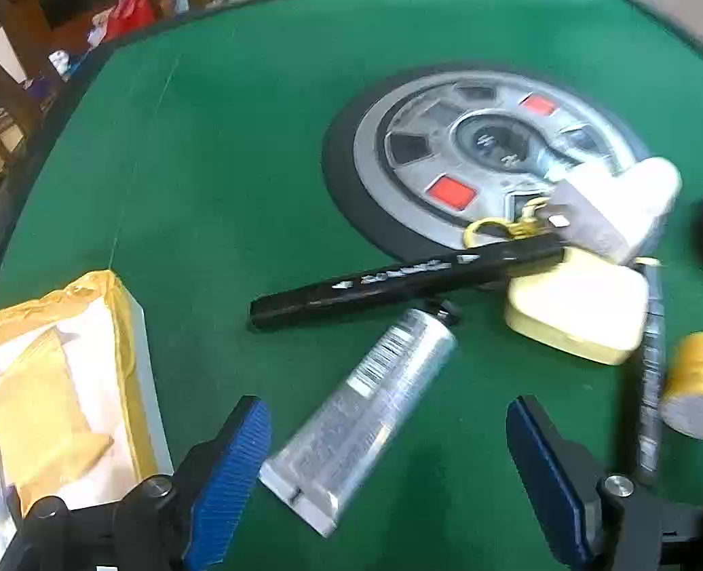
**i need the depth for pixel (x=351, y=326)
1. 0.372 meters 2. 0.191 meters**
2. 0.191 meters

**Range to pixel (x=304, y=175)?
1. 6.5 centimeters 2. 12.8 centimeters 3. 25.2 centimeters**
3. 25.2 centimeters

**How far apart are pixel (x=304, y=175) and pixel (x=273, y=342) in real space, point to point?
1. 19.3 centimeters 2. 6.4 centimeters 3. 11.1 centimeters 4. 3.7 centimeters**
3. 11.1 centimeters

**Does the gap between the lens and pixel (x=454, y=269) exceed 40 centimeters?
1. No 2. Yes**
1. No

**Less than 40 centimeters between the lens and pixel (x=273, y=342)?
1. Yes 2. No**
1. Yes

